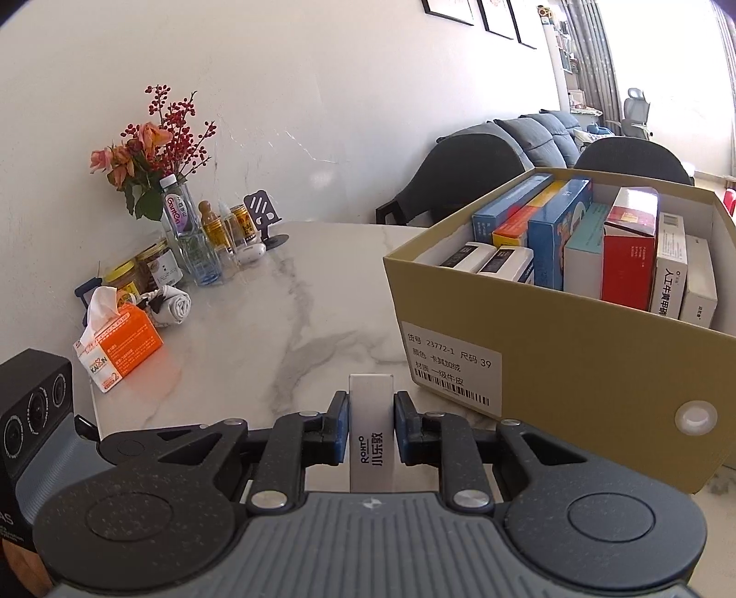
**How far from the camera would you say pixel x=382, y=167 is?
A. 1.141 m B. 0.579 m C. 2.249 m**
A

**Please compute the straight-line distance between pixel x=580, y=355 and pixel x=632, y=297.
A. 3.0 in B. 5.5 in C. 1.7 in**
B

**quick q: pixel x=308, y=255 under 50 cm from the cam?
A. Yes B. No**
B

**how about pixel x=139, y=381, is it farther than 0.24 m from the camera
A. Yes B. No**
A

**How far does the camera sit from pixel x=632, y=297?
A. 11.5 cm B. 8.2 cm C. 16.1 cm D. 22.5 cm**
D

